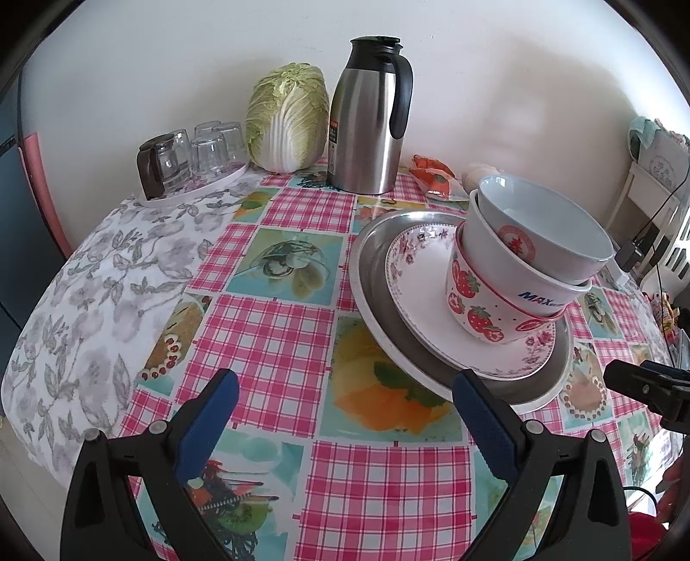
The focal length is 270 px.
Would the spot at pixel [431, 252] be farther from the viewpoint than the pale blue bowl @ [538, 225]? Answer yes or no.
Yes
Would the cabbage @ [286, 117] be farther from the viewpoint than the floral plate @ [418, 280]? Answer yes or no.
Yes
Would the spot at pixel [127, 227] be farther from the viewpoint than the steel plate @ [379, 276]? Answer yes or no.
Yes
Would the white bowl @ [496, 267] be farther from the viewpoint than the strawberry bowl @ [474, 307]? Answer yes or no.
No
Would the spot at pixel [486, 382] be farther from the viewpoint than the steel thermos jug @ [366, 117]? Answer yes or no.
No
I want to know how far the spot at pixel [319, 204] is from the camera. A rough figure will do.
37 cm
